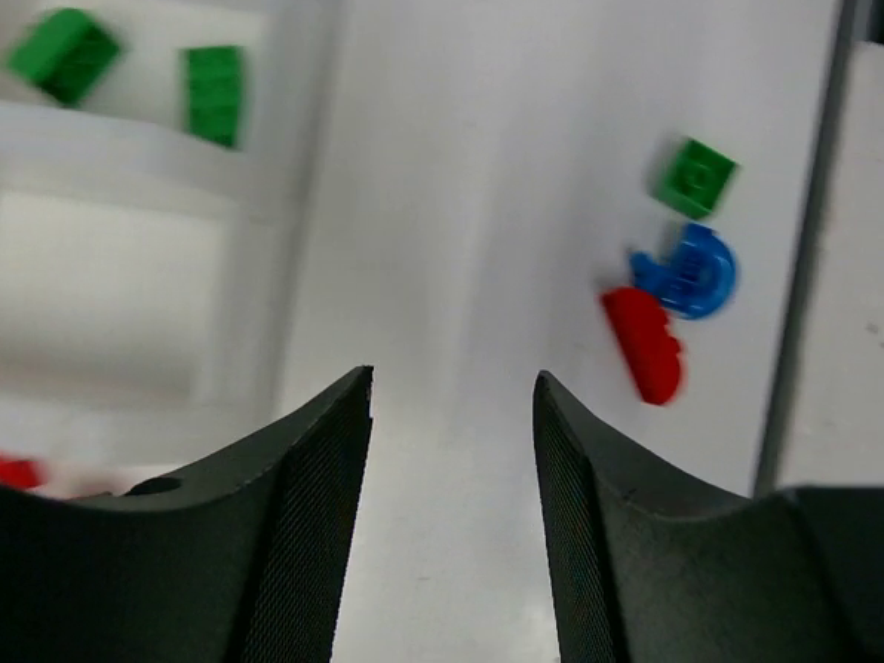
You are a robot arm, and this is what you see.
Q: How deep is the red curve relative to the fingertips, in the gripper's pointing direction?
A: Still 9.3 cm.
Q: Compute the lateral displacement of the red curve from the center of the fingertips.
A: 9.1 cm right, roughly.
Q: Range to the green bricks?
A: Depth: 31.0 cm.
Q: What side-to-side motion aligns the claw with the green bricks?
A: About 13.5 cm left.
